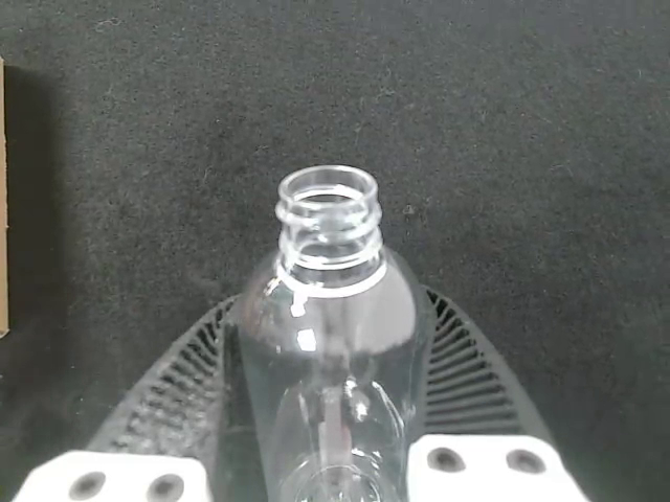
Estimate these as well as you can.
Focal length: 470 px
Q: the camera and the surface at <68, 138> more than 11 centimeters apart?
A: yes
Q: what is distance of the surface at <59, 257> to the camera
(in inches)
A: 8.4 inches
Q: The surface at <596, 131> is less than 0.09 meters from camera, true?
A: no
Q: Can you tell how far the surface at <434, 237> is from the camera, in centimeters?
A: 20.8 centimeters
